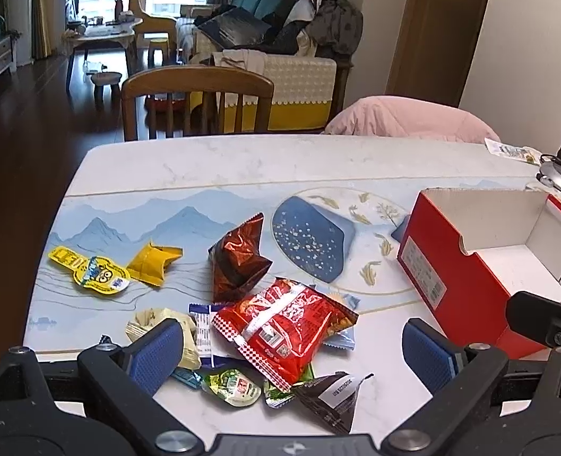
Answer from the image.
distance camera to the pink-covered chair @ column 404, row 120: 1048 mm
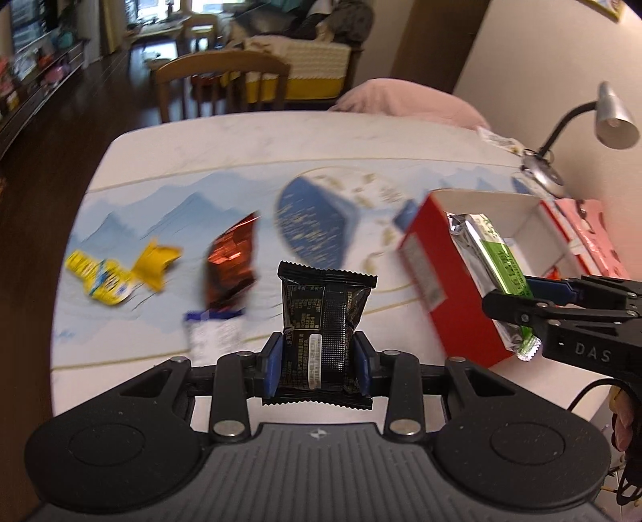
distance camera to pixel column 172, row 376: 81 mm
